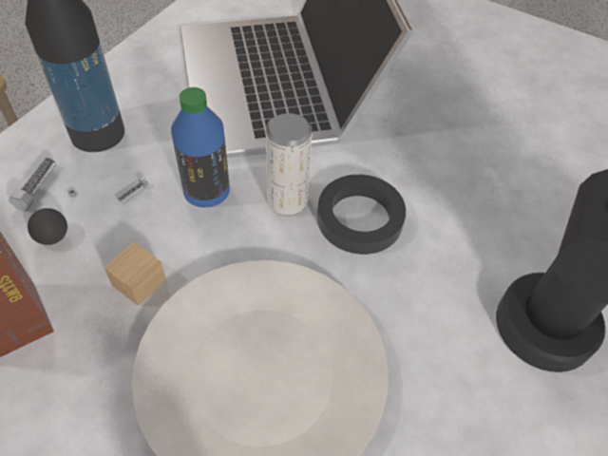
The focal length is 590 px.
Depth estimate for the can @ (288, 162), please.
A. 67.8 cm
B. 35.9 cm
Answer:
A. 67.8 cm
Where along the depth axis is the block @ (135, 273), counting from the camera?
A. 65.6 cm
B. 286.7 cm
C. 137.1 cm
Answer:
A. 65.6 cm
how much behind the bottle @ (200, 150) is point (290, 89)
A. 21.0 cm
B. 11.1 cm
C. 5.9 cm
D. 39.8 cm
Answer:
A. 21.0 cm
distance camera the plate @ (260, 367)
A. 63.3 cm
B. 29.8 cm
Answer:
A. 63.3 cm
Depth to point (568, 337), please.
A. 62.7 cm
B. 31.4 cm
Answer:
A. 62.7 cm
